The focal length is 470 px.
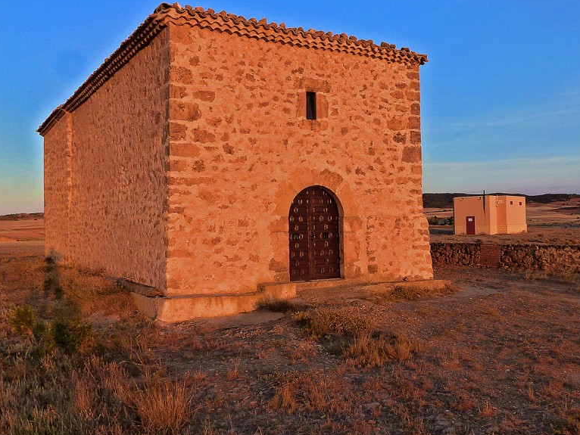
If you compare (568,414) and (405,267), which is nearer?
(568,414)

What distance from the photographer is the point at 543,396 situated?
4.55m

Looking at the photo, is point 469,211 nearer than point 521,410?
No

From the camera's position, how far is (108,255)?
11.4m

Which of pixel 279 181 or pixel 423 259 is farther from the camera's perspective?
pixel 423 259

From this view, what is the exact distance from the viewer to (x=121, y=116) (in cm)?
1064

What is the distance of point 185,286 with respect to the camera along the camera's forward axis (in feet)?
27.3

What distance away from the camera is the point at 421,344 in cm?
632

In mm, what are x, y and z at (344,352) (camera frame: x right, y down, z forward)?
(700, 1707, 5979)

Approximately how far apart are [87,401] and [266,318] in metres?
3.94

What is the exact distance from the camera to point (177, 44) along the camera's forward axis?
8.30 meters

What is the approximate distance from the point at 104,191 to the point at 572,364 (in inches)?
411

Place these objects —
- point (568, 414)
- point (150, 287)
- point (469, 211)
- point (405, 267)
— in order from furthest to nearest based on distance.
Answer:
point (469, 211)
point (405, 267)
point (150, 287)
point (568, 414)

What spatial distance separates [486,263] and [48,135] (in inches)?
625

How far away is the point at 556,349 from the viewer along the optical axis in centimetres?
610

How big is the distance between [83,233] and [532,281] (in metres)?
12.4

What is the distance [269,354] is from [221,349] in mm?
744

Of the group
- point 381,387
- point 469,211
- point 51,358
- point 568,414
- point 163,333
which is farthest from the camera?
point 469,211

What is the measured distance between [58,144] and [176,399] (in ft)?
45.2

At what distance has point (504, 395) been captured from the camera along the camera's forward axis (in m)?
4.64

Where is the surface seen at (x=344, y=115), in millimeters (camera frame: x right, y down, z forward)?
(1167, -2198, 10070)

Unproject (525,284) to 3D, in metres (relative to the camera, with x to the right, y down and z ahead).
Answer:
(6.01, 1.69, 11.79)

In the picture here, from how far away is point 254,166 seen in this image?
29.8 feet
